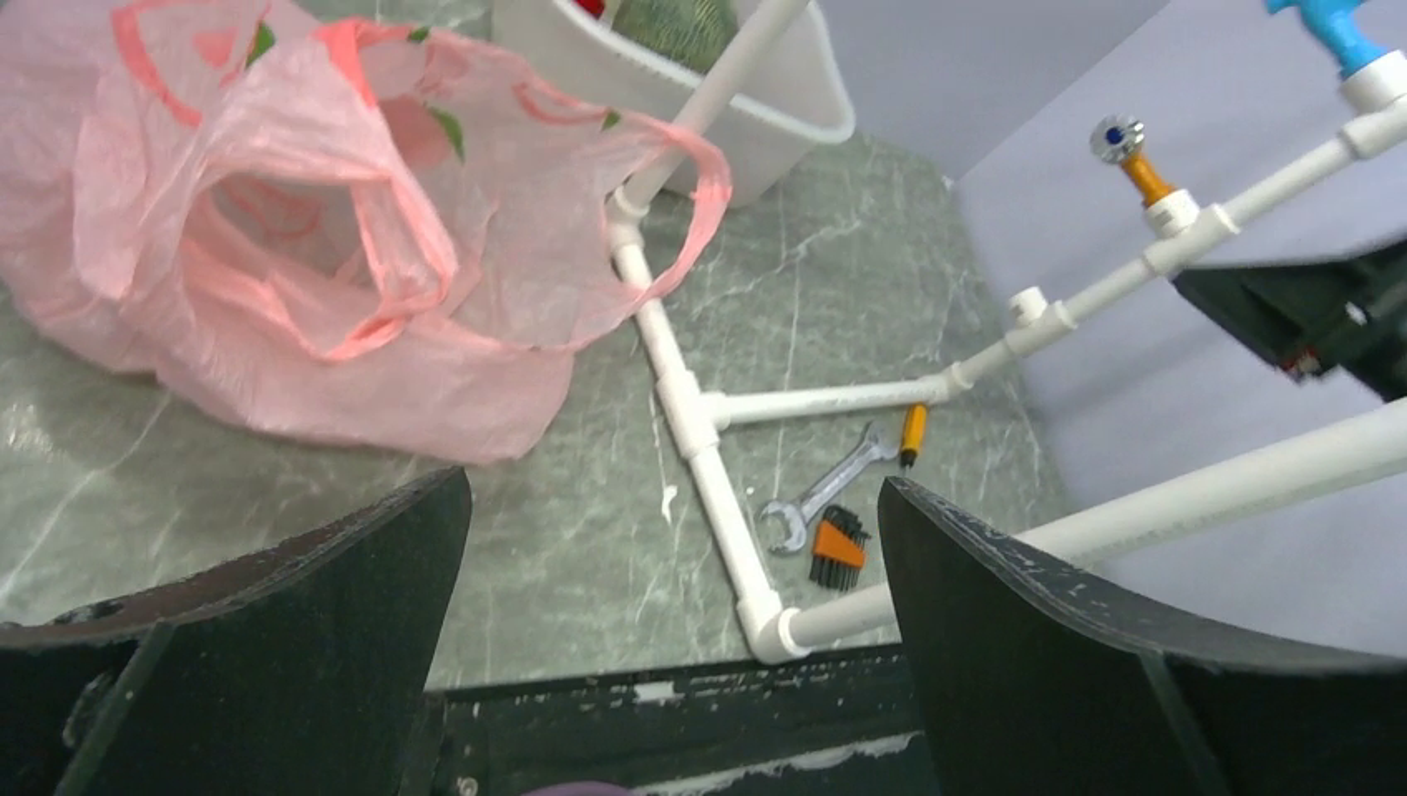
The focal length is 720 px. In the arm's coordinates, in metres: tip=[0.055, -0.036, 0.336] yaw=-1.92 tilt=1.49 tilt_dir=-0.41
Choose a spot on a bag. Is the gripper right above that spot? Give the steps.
Bag: pixel (359, 194)
Where the gripper would land: (351, 716)
Error right in the picture ≈ -0.078 m
Error up in the picture ≈ 0.151 m
Picture right, in the arm's axes = (cos(yaw), sin(yaw)) = (cos(-1.92), sin(-1.92)) = (-0.342, -0.940)
Picture up, in the arm's axes = (-sin(yaw), cos(yaw)) = (0.940, -0.342)
Move = error right × picture right + error up × picture up = -0.078 × (-0.342, -0.940) + 0.151 × (0.940, -0.342) = (0.169, 0.022) m
New position = tip + move = (0.055, -0.036) + (0.169, 0.022) = (0.224, -0.014) m
Length of the move = √(0.169² + 0.022²) = 0.170 m
Lined up (within 0.02 m)? 0.170 ≥ 0.02, so no
